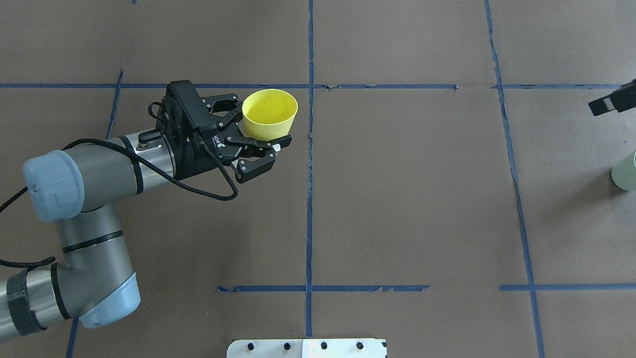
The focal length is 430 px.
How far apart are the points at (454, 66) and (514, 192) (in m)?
0.290
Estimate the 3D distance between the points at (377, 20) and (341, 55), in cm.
12.1
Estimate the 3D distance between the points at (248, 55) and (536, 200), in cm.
65.0
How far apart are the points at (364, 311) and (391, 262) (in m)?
0.098
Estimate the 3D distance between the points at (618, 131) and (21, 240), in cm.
116.6
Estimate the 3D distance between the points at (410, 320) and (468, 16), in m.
0.659
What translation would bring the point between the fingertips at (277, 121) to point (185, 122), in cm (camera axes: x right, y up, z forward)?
-8.8, -0.8, -17.1
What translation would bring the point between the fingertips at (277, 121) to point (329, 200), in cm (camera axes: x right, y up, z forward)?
8.5, -14.5, 15.5
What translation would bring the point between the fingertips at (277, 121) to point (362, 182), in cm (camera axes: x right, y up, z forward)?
14.9, -11.1, 16.0
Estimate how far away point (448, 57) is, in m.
0.928
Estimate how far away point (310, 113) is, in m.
0.872
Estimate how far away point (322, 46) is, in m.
0.932
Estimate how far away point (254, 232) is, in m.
0.790
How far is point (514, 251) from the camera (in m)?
0.785
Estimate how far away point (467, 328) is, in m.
0.735
